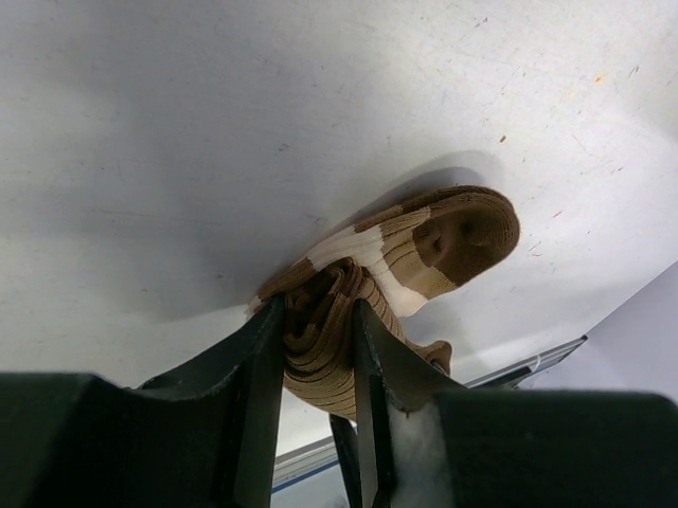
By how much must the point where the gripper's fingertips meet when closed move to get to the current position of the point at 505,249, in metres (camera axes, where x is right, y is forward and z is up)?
(0.072, 0.013, 0.021)

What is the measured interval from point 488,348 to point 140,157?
0.384m

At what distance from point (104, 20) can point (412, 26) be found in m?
0.066

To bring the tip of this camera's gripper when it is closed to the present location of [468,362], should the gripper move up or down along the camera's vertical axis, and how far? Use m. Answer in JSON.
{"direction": "down", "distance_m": 0.086}

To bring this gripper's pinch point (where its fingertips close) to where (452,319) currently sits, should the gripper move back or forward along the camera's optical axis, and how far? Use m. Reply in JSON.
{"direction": "forward", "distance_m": 0.129}

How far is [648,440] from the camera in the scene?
0.031 metres

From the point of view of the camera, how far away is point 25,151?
77 millimetres

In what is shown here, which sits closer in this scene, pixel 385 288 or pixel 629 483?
pixel 629 483

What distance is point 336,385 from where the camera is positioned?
14.7 centimetres

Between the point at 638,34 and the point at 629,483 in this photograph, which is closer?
the point at 629,483

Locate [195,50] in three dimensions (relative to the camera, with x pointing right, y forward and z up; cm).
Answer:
(-2.7, 7.9, 4.0)

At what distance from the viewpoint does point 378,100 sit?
109mm

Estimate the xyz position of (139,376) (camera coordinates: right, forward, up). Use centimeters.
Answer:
(-7.2, 15.0, -4.4)

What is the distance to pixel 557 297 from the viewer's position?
1.262 feet

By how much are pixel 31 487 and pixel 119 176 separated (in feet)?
0.242

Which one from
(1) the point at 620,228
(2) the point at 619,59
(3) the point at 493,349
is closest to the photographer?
(2) the point at 619,59

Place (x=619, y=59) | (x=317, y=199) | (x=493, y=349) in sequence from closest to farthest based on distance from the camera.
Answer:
1. (x=317, y=199)
2. (x=619, y=59)
3. (x=493, y=349)

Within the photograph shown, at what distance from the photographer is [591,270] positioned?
37.1cm

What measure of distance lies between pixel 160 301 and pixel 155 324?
0.012 metres

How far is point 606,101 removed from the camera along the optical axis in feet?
0.546

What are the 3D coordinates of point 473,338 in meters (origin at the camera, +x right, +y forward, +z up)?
(0.112, 0.342, -0.067)

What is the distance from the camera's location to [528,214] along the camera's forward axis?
0.693ft

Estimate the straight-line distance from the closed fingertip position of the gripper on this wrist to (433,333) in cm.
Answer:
15.4

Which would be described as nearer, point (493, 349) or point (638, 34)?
point (638, 34)

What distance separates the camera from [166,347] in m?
0.145

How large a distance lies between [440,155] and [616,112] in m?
0.098

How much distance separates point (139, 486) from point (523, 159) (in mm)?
171
